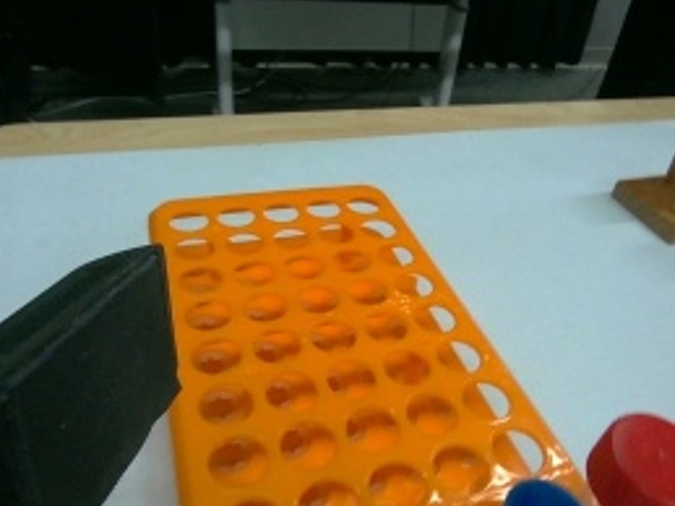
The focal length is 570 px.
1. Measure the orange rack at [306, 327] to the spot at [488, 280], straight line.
It's about 6.0 inches.
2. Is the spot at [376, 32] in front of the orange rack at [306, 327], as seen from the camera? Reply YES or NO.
NO
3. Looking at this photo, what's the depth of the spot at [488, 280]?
It's about 13.4 inches away.
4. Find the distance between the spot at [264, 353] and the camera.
Looks like 8.7 inches.
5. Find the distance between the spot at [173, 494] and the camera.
Somewhere near 8.8 inches.
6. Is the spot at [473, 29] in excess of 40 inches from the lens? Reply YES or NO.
YES
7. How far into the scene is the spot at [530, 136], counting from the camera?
The spot at [530, 136] sits about 20.1 inches away.
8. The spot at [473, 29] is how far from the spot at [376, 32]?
Around 29.3 inches, point to point.
